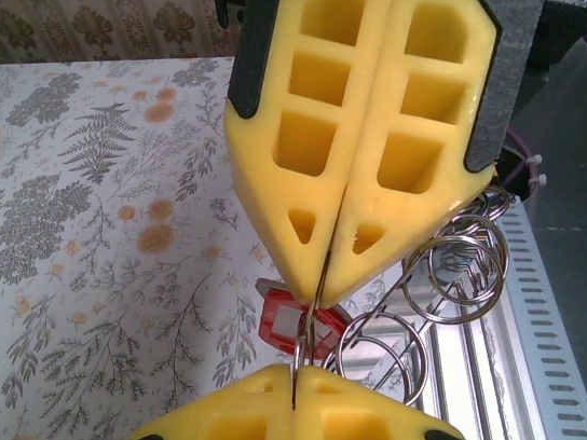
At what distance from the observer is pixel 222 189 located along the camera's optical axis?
1.590 feet

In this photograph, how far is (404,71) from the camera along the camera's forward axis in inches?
3.00

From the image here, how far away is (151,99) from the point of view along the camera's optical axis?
0.599m

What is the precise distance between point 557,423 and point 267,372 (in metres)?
0.333

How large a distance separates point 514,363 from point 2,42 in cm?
90.7

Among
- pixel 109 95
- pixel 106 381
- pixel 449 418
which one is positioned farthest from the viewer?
pixel 109 95

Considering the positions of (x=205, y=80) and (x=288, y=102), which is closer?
(x=288, y=102)

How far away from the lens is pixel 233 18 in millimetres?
138

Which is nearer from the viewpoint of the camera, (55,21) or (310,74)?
(310,74)

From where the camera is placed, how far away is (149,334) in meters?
0.379

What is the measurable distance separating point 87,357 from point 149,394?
0.233 feet

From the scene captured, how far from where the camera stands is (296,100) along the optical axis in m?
0.077

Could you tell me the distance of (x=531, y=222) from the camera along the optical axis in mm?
430

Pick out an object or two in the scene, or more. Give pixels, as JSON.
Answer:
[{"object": "keyring", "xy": [305, 334]}]

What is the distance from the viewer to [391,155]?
0.267 feet

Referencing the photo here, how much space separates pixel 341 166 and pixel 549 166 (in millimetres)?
489

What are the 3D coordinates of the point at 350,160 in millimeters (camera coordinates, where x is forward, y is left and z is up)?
(76, -10, 11)

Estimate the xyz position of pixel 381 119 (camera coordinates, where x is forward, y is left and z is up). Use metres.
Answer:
(0.076, -0.016, 0.018)
